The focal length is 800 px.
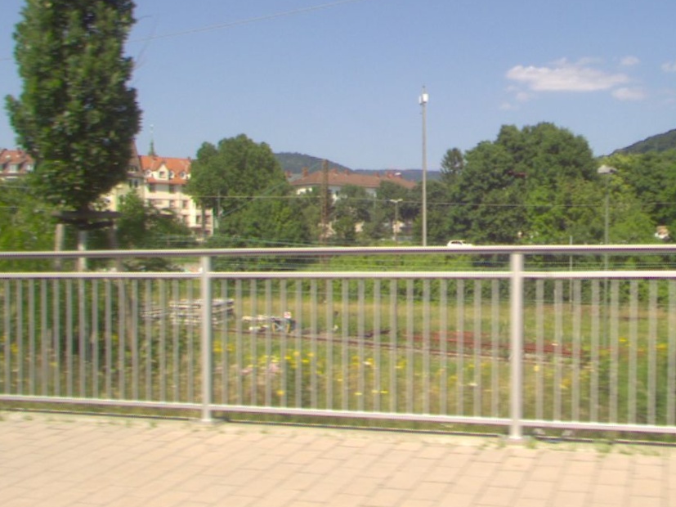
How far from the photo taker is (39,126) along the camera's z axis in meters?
8.93

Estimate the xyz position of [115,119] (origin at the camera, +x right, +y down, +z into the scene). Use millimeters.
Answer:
(-2342, -1387, 9037)

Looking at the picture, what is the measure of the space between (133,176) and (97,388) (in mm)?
3162

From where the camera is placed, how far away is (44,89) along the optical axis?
28.8 ft

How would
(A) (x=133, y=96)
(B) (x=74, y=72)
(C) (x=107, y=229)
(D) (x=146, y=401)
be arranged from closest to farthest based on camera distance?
(D) (x=146, y=401)
(B) (x=74, y=72)
(A) (x=133, y=96)
(C) (x=107, y=229)

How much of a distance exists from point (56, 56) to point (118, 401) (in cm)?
359

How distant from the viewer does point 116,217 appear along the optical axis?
9462 mm

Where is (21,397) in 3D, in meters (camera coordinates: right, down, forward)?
(-2.59, 1.15, 7.11)

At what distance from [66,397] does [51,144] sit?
2.70 m

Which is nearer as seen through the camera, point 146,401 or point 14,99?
point 146,401

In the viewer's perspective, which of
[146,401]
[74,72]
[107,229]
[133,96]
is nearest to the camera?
[146,401]

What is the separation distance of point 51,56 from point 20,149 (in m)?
0.99

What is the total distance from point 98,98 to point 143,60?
606 millimetres

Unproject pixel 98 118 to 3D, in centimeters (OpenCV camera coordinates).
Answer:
(-248, -137, 889)

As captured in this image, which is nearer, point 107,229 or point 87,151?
point 87,151

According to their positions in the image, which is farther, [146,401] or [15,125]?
[15,125]

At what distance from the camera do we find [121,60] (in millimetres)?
9026

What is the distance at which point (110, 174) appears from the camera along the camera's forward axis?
9.14 meters

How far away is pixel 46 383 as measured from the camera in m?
7.06

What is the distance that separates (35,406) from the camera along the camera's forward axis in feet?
24.6

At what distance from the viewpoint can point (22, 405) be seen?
747cm

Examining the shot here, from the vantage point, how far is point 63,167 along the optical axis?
897 centimetres

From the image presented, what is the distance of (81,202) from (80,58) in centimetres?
152
